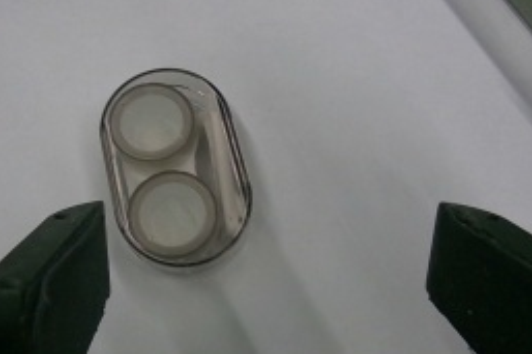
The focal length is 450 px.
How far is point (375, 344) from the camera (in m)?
0.138
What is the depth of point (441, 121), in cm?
16.0
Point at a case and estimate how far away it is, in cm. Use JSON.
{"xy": [174, 166], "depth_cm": 13.8}
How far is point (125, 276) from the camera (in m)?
0.144
